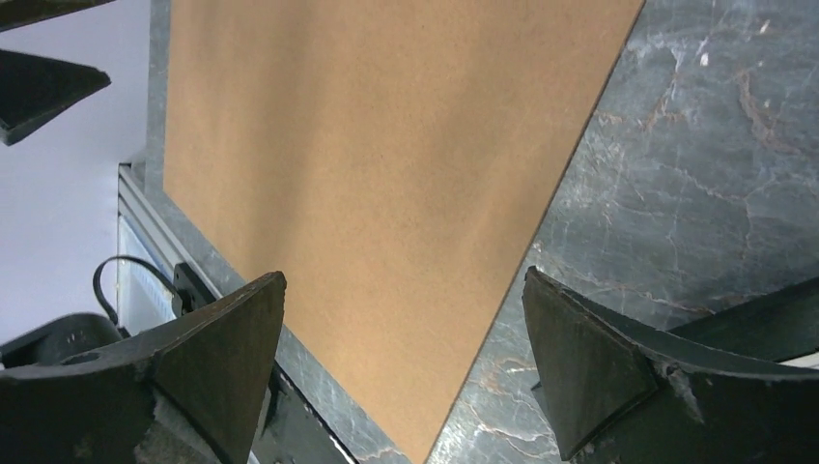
Left or right of the gripper: the brown backing board at pixel <377, 120>? Return JSON. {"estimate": "left"}
Depth of the brown backing board at pixel <377, 120> from the viewer? [cm] A rough figure will do. Return JSON. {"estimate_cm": 24}
